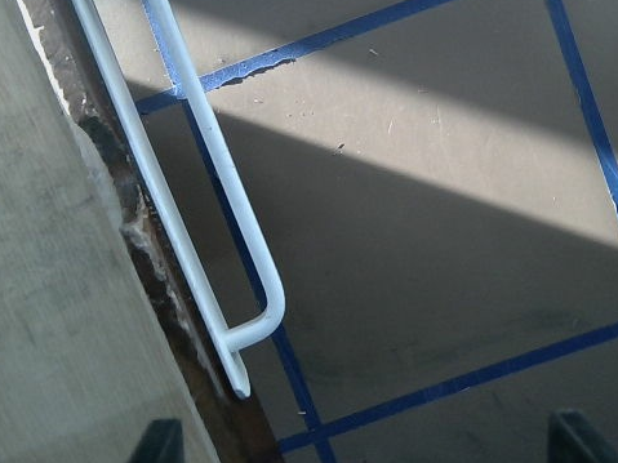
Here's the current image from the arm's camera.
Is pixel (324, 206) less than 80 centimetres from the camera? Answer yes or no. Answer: Yes
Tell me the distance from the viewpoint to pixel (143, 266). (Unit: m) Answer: 0.210 metres
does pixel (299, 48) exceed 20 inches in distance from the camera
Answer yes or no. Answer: No
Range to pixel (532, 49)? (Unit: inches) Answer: 14.4 inches
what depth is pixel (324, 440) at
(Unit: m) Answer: 0.400 metres
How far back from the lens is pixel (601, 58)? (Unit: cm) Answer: 36.5 centimetres
